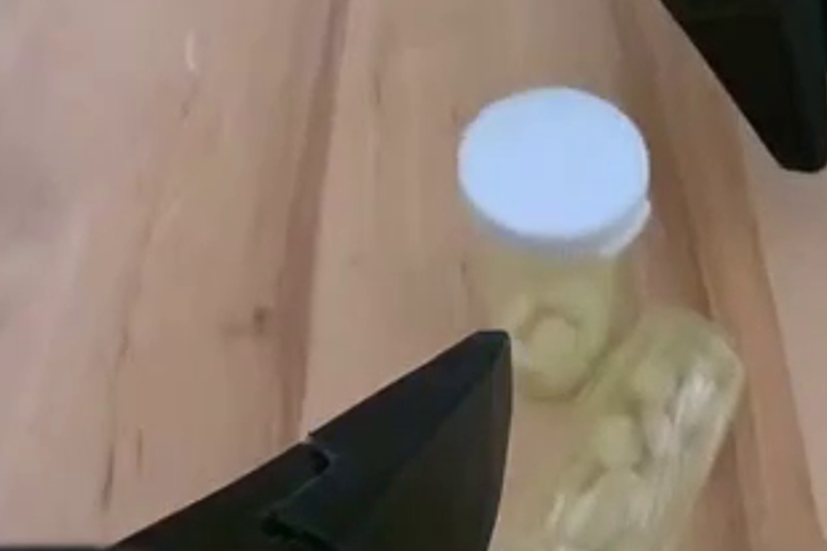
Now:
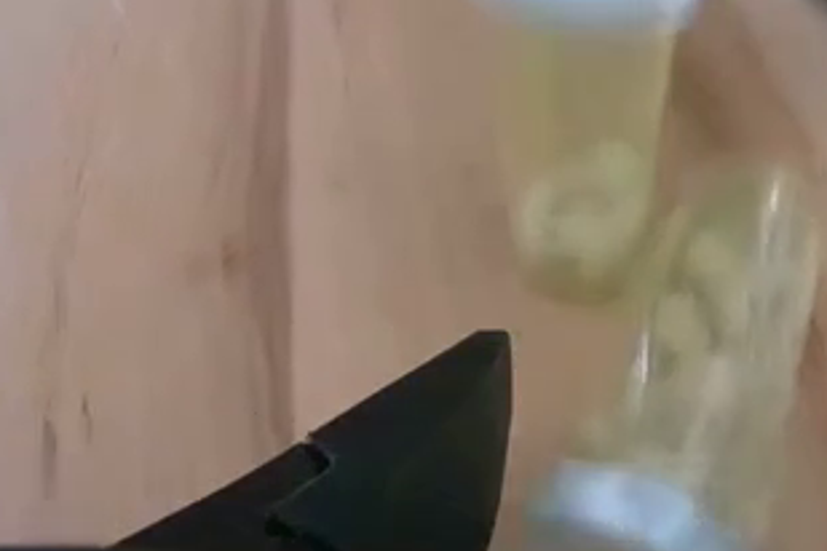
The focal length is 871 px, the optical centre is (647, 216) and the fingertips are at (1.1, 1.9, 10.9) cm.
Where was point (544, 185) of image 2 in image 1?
[524, 299]
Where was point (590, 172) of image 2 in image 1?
[562, 295]
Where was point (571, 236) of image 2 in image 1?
[541, 347]
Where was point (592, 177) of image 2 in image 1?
[564, 299]
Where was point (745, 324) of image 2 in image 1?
[668, 447]
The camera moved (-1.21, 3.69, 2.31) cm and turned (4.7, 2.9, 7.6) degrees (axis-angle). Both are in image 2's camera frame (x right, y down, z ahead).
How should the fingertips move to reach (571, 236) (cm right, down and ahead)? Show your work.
In image 1: (541, 347)
Lens distortion: small
Corrected for the turn = (541, 347) rotated by (-4.7, -2.9, -7.6) degrees = (517, 438)
Disparity in y = 438 - 236 = 202 px
Pixels from centre = 438 - 216 = 222 px
Depth = (focal length * move down - pixels from centre * move ahead) / disparity = (871 * 3.69 - 222 * 2.31) / 202 = (3213.99 - 512.82) / 202 = 2701.17 / 202 = 13.4 cm
Right of the camera = (x - centre x) * depth / focal length = (571 - 647) * 13.4 / 871 = -1.2 cm
Down from the camera = (y - centre y) * depth / focal length = (236 - 216) * 13.4 / 871 = 0.3 cm
From the fingertips = (right, down, depth) - fingertips = (-1.2, 0.3, 13.4) - (1.1, 1.9, 10.9) = (-2.3, -1.6, 2.5) cm
Would the fingertips close on that exact spot? no
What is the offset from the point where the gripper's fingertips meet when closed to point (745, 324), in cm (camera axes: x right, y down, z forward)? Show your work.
In image 1: (668, 447)
Lens distortion: small
Corrected for the turn = (668, 447) rotated by (-4.7, -2.9, -7.6) degrees = (660, 523)
Disparity in y = 523 - 324 = 199 px
Pixels from centre = 523 - 216 = 307 px
Depth = (focal length * move down - pixels from centre * move ahead) / disparity = (871 * 3.69 - 307 * 2.31) / 199 = (3213.99 - 709.17) / 199 = 2504.82 / 199 = 12.6 cm
Right of the camera = (x - centre x) * depth / focal length = (745 - 647) * 12.6 / 871 = 1.4 cm
Down from the camera = (y - centre y) * depth / focal length = (324 - 216) * 12.6 / 871 = 1.6 cm
From the fingertips = (right, down, depth) - fingertips = (1.4, 1.6, 12.6) - (1.1, 1.9, 10.9) = (0.3, -0.3, 1.7) cm
Would the fingertips close on that exact spot? no
